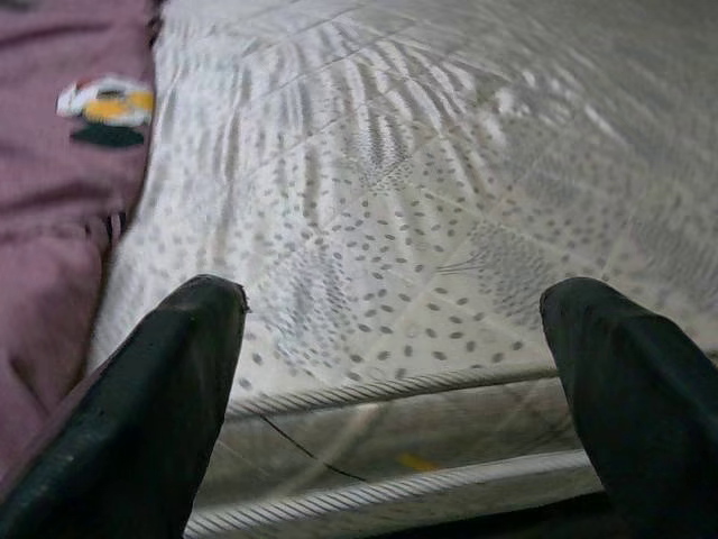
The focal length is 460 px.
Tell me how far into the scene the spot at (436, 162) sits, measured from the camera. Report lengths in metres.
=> About 0.435 m.
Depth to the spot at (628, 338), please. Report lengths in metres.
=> Approximately 0.072 m.
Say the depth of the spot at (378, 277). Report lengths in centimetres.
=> About 32.9 cm.
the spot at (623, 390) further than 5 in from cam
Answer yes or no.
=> No.
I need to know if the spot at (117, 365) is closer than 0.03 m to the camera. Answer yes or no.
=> No.
